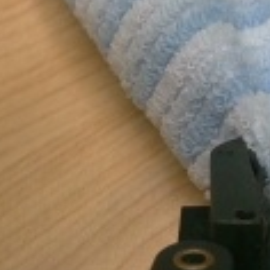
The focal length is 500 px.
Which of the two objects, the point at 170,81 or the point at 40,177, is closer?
the point at 170,81

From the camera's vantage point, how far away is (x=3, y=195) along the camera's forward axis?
0.12 meters

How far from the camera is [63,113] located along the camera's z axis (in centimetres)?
13.4

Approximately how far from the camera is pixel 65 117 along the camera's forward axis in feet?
0.43

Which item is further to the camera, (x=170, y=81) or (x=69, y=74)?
(x=69, y=74)

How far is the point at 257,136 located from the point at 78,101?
5.7cm

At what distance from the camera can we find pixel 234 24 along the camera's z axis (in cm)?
11.0

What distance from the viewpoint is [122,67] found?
0.13 m

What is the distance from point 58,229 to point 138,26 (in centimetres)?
4.9

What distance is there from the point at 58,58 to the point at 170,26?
0.05 meters

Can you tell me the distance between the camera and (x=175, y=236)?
11.3 cm

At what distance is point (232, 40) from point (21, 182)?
0.195 ft

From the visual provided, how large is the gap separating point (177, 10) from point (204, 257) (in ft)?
0.19

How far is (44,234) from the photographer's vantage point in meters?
0.12

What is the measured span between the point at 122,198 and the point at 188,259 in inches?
1.97

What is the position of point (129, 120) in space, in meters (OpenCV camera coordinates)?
(-0.001, -0.004, 0.132)

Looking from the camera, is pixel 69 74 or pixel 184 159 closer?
pixel 184 159

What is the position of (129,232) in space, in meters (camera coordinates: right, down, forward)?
(-0.001, 0.022, 0.114)

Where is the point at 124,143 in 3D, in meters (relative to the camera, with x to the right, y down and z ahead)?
(-0.002, 0.002, 0.128)

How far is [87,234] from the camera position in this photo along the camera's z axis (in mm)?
115

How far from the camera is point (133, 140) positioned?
0.420ft
